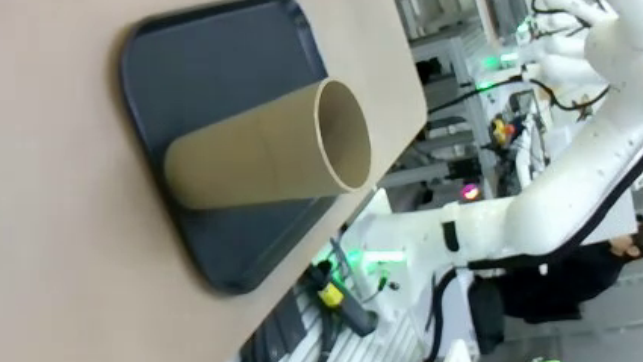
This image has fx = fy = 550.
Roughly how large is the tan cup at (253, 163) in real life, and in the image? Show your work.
Physical size: about 16.5 cm
Edge pixels: (172, 191), (367, 126)
Apparent size = sqrt((367 - 172)^2 + (191 - 126)^2) = 206 px
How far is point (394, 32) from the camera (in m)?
0.974
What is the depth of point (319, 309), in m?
0.881
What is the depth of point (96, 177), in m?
0.363
